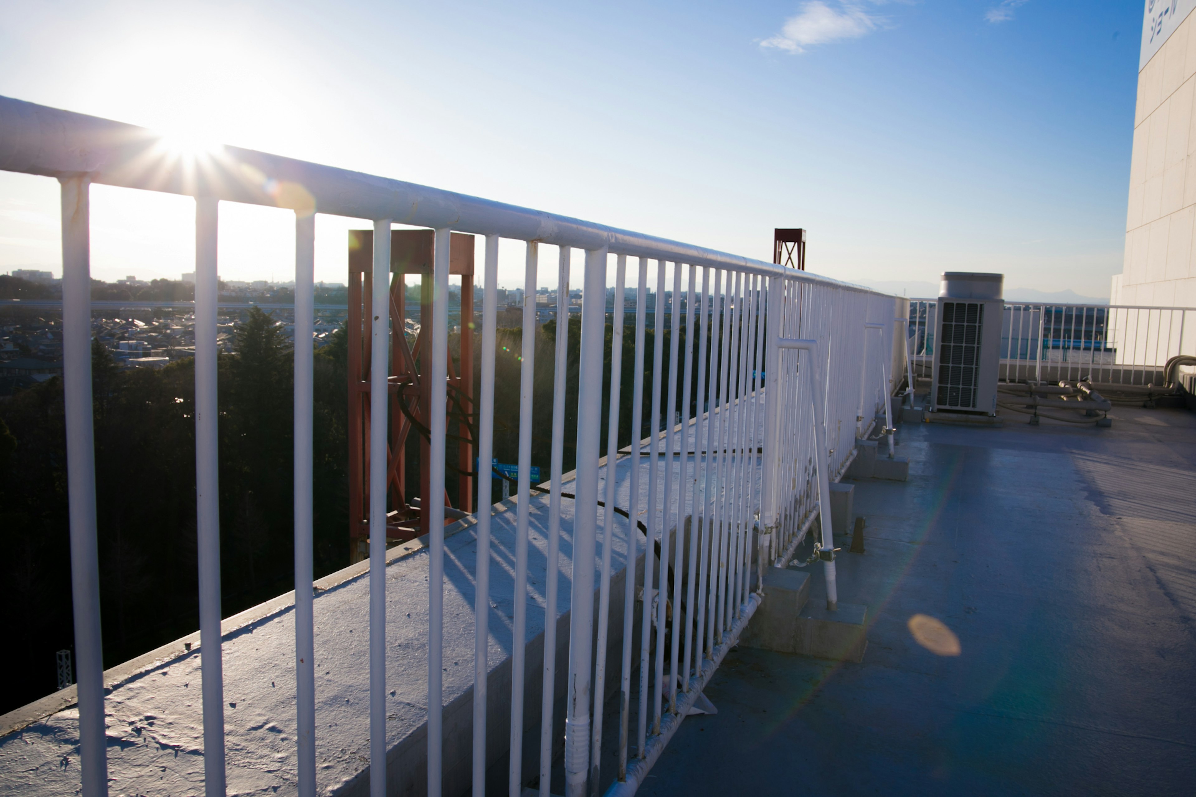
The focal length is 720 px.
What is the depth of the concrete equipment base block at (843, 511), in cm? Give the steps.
Edges: (841, 482), (842, 535)
Actual size ≈ 35.1 cm
Apparent size = √((842 - 841)² + (535 - 482)²) = 53 px
Depth = focal length × actual size / apparent size = 720 × 35.1 / 53 = 476.8 cm
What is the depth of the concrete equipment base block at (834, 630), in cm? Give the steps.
Edges: (794, 630), (866, 630)
Actual size ≈ 31.6 cm
Apparent size = 866 - 794 = 72 px
Depth = focal length × actual size / apparent size = 720 × 31.6 / 72 = 316.0 cm
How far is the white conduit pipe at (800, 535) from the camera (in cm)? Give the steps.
Edges: (819, 511), (778, 567)
Actual size ≈ 39.1 cm
Apparent size = √((819 - 778)² + (567 - 511)²) = 69 px
Depth = focal length × actual size / apparent size = 720 × 39.1 / 69 = 408.0 cm
